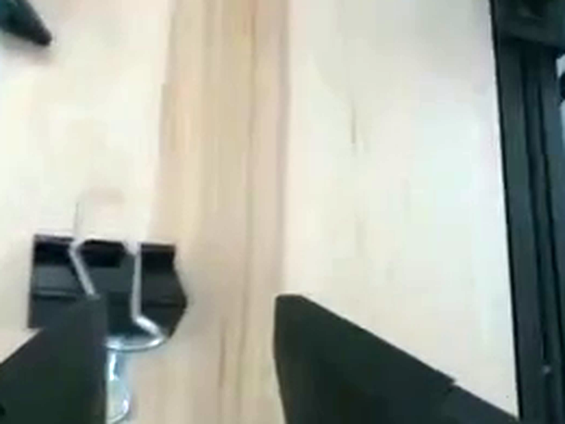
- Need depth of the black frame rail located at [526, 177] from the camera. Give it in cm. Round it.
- 23 cm
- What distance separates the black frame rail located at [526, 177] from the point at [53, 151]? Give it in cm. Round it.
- 14 cm
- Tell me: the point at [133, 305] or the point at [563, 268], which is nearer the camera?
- the point at [133, 305]
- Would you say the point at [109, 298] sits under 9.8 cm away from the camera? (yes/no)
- no
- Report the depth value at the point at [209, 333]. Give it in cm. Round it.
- 17 cm
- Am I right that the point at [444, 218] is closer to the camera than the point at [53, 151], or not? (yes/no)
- no
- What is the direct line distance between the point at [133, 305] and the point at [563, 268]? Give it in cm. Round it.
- 13 cm
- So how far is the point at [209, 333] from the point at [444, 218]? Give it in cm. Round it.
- 8 cm
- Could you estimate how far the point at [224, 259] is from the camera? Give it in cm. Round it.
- 18 cm
